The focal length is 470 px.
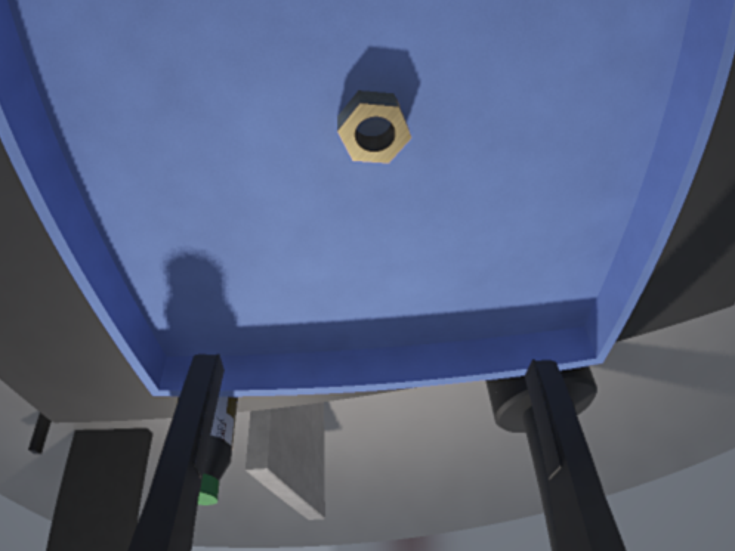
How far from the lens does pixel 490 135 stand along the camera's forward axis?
196mm

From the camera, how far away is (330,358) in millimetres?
299

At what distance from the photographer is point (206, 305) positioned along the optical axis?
0.264 m

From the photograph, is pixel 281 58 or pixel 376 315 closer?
pixel 281 58

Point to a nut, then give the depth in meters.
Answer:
(373, 144), 0.189 meters

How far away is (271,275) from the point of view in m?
0.250

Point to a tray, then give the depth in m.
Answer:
(246, 71), 0.168 m

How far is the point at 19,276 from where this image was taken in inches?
9.54

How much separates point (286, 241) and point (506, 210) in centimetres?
11.2

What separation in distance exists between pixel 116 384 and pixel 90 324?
0.261ft

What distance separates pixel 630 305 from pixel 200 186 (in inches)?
9.60

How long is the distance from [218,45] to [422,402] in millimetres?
1944

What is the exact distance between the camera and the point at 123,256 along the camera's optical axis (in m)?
0.232

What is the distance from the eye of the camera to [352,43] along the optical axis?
0.163m

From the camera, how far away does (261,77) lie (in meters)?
0.170

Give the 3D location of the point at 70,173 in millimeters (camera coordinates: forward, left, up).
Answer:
(191, 143, 48)

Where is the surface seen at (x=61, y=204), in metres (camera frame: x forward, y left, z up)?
(0.184, 0.141, 0.031)

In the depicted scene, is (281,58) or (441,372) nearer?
(281,58)
